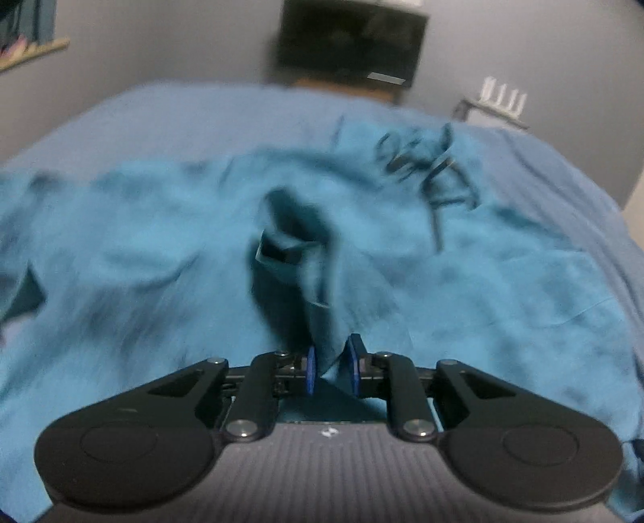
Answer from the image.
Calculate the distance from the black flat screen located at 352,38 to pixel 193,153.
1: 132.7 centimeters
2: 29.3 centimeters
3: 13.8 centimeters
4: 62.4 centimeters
1
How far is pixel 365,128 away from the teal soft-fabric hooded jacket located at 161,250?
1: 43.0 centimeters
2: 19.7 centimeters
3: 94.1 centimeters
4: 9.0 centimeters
1
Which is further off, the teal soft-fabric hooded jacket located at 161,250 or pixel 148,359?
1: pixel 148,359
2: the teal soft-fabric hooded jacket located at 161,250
2
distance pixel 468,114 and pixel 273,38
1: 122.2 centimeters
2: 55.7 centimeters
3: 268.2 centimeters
1
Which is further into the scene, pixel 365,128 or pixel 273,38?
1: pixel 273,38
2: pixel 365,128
1
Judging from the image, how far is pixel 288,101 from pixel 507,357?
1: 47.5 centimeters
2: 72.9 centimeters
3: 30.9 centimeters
2
